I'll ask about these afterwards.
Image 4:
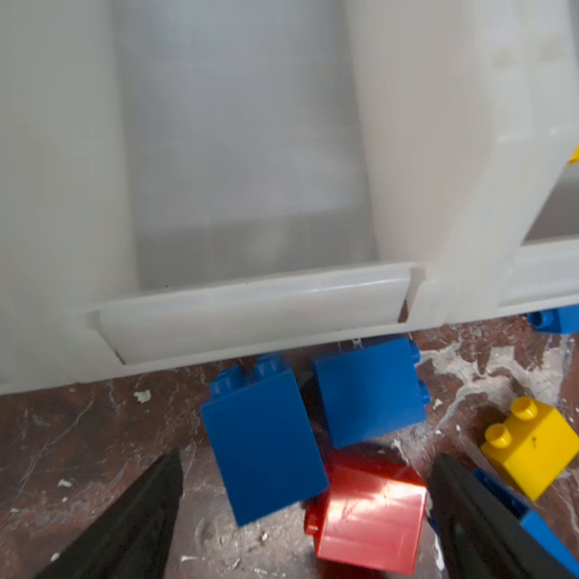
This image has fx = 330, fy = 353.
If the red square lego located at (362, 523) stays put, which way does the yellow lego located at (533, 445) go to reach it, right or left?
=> left
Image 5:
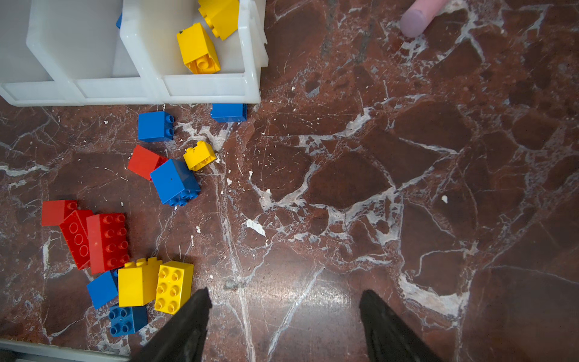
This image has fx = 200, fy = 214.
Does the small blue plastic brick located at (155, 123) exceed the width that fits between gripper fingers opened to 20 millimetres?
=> Yes.
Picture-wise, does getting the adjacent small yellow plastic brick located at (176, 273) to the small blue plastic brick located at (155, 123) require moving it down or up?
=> up
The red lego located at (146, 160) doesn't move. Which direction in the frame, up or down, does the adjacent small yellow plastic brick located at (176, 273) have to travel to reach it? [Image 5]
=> up
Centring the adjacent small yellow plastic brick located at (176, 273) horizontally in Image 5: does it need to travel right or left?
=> right
